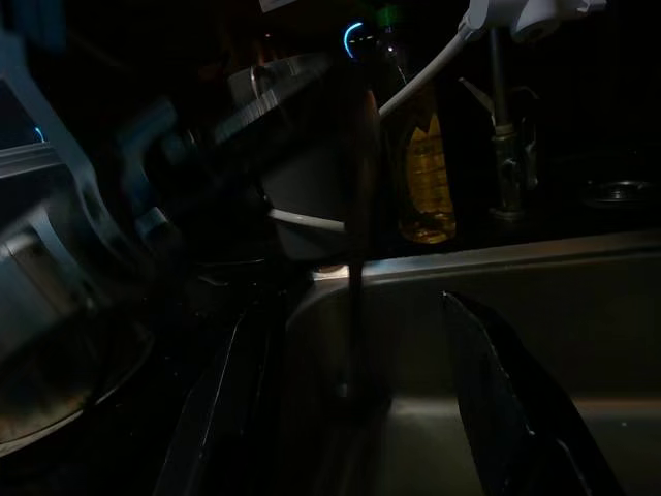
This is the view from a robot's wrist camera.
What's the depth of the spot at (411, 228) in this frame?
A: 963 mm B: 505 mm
B
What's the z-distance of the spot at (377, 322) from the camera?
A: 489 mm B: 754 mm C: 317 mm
A
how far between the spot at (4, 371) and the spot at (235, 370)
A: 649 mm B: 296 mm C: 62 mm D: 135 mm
B
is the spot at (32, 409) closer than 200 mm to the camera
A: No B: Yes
A
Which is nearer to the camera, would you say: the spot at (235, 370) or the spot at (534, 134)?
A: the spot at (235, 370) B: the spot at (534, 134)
A
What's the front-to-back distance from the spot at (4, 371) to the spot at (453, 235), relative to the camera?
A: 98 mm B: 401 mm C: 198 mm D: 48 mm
C
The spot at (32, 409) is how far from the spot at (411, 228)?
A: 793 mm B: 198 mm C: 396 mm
C
